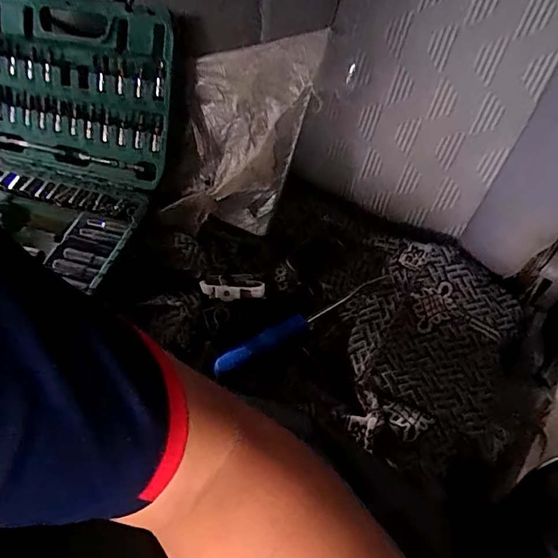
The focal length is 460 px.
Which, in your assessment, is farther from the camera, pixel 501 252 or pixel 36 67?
pixel 36 67

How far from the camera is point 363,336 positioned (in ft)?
1.484

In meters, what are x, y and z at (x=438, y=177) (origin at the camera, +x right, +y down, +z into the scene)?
(0.172, -0.109, 0.493)

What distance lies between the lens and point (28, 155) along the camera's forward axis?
0.597 meters

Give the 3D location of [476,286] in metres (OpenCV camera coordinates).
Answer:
(0.207, 0.008, 0.479)

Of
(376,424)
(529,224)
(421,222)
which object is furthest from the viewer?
(421,222)

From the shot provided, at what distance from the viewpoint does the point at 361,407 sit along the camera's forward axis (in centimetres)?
42.4

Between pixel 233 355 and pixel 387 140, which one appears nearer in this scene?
pixel 233 355

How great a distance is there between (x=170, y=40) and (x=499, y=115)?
1.200ft

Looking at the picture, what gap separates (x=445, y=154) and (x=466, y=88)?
0.066 meters

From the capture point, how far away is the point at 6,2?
52.7cm

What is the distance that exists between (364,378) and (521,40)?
332 mm

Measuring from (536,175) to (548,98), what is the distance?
0.223ft

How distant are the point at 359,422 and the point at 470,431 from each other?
0.333 ft

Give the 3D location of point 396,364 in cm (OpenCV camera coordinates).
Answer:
(11.2, 8.2, 43.7)

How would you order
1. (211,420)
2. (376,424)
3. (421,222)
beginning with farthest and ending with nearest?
(421,222), (376,424), (211,420)

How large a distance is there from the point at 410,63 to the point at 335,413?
0.350m

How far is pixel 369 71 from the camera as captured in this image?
1.557ft

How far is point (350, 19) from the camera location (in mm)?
439

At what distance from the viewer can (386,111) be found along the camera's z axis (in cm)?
49.3

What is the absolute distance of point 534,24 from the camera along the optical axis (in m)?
0.395

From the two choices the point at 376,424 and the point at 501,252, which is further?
the point at 501,252

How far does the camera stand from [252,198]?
51.8 cm
